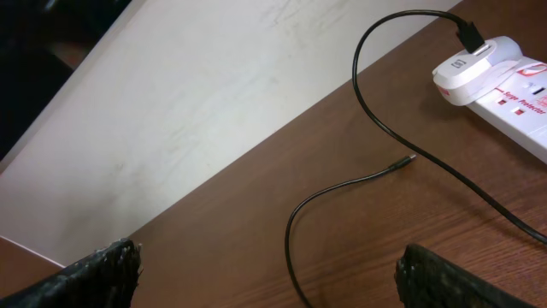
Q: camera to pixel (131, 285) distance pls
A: 9.1 cm
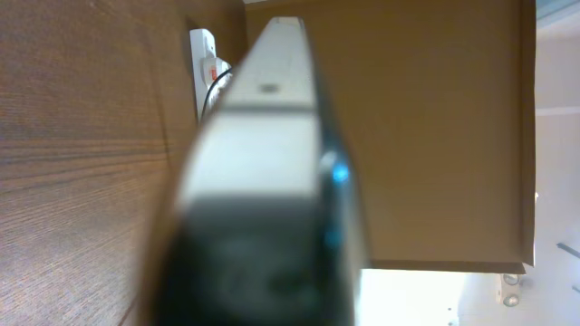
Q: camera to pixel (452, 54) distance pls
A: 79.5 cm
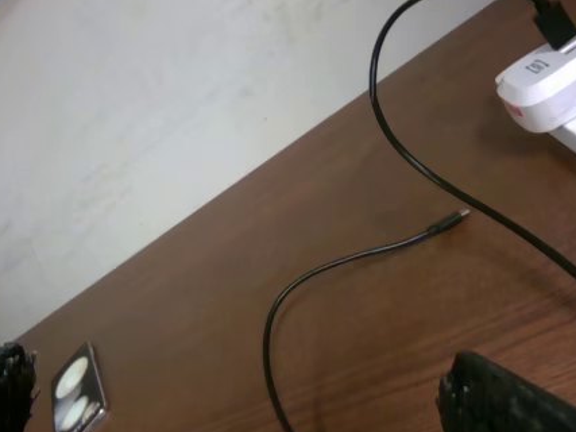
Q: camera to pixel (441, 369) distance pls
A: 26.0 cm
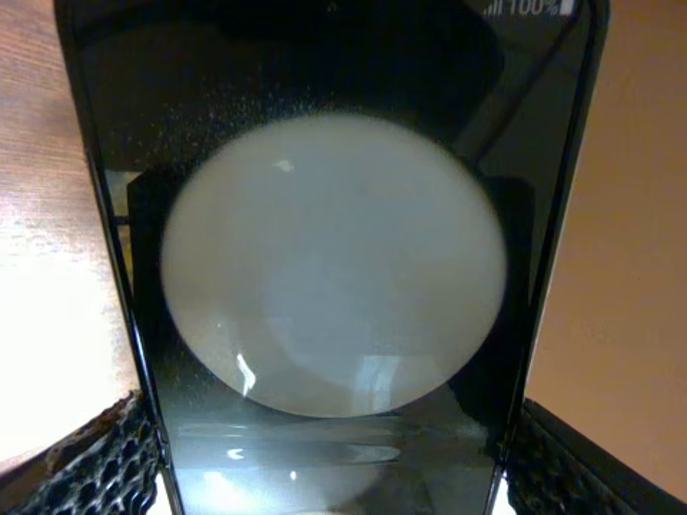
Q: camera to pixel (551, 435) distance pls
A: 8.0 cm
